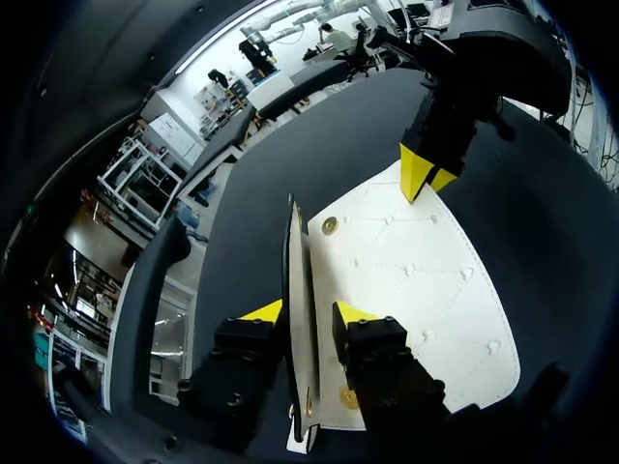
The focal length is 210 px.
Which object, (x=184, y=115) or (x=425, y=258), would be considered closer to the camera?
(x=425, y=258)

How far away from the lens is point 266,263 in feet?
0.97

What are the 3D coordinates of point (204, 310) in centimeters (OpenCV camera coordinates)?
(-19.0, 14.7, 31.8)

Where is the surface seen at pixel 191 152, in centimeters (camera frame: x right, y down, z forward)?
(-269.6, -178.2, 387.6)

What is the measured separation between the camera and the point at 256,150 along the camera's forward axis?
65.8 cm

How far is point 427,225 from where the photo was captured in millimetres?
133

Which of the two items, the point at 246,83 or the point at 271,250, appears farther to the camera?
the point at 246,83

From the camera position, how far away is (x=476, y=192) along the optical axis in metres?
0.17

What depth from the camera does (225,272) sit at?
344 mm

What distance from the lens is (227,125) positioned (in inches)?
78.67

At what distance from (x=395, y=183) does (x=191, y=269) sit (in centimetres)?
267.3

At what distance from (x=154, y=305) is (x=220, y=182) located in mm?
3264

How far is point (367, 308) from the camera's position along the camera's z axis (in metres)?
0.14

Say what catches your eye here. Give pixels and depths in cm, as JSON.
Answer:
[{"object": "brass snap stud", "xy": [330, 225], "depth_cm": 20.4}, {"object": "pale quilted panel", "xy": [406, 270], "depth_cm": 13.1}]

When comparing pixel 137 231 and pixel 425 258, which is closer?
pixel 425 258

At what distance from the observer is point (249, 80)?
3593 mm

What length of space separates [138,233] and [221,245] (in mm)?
2629

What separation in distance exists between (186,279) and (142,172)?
7.638 feet
